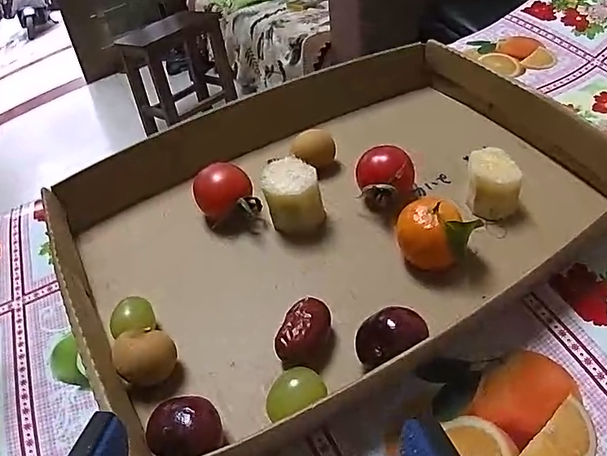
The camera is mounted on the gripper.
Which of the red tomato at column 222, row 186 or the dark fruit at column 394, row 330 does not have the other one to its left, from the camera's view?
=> the red tomato
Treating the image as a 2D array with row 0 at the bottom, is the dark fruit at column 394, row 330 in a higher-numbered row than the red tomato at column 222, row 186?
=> no
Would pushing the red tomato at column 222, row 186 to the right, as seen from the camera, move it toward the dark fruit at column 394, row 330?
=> yes
